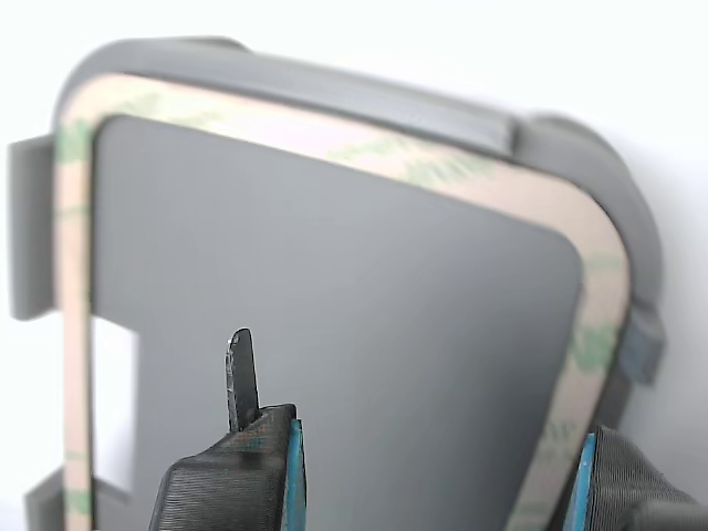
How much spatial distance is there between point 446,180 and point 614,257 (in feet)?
0.147

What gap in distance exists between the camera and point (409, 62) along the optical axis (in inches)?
8.86

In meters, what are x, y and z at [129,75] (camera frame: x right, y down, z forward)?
(-0.062, -0.054, 0.184)

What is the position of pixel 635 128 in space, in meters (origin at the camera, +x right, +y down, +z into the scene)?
(0.081, -0.047, 0.213)

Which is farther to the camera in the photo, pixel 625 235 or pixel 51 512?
pixel 51 512

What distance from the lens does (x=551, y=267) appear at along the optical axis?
7.16 inches

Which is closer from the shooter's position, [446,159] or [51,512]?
[446,159]

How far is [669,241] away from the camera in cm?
22.0

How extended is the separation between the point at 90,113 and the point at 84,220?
1.27 inches

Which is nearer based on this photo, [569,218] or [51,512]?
[569,218]

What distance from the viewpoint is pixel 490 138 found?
0.510ft

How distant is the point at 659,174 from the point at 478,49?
67 mm

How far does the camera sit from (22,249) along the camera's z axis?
198mm

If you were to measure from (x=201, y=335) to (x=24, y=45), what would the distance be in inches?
5.64

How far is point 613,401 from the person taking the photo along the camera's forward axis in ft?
0.618

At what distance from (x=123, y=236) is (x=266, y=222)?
4.5 cm

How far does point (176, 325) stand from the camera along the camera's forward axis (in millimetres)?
215

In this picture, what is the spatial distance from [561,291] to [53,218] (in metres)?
0.143

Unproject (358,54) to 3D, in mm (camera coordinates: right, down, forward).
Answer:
(-2, -71, 228)

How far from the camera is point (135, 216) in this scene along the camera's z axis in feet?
0.670

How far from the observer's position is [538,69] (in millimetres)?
216
